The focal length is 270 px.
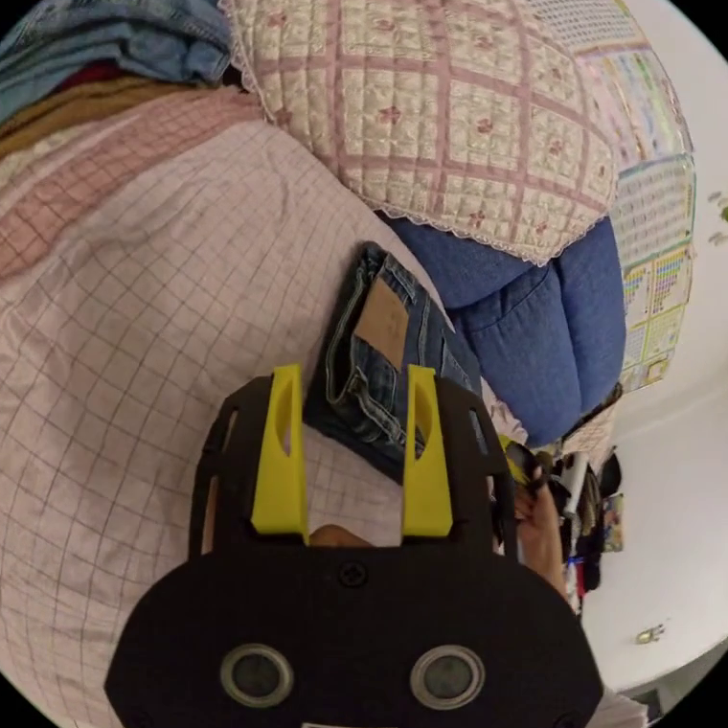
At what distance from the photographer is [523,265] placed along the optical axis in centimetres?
80.4

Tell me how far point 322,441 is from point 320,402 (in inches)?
1.85

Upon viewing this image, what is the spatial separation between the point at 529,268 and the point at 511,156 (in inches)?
16.95

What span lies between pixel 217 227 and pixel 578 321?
1396mm

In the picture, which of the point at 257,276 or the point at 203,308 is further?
the point at 257,276

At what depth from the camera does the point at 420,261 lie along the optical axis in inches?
30.56

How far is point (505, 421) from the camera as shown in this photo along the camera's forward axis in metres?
1.244

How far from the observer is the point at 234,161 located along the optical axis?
31.5 cm

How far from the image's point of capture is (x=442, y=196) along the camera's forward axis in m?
0.590

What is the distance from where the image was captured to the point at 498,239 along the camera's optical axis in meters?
0.680

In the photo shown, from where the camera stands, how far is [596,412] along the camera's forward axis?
166.4 cm

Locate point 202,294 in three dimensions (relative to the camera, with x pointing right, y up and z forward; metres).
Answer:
(-0.163, 0.071, 0.239)

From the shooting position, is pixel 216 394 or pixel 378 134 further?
pixel 378 134

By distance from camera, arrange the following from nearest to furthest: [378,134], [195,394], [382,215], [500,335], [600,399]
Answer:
[195,394] → [378,134] → [382,215] → [500,335] → [600,399]

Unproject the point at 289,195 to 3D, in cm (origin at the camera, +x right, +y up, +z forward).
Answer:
(-12.6, 28.8, 40.1)

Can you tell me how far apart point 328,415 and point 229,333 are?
0.149 m

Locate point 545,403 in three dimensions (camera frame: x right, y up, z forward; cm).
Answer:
(100.0, -21.3, 128.2)

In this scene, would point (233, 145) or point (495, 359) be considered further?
point (495, 359)

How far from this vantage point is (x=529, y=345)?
1005mm

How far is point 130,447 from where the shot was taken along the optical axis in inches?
5.89

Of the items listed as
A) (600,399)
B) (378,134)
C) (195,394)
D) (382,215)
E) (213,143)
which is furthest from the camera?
(600,399)

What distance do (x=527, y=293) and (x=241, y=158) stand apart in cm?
99.3

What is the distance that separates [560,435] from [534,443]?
310mm
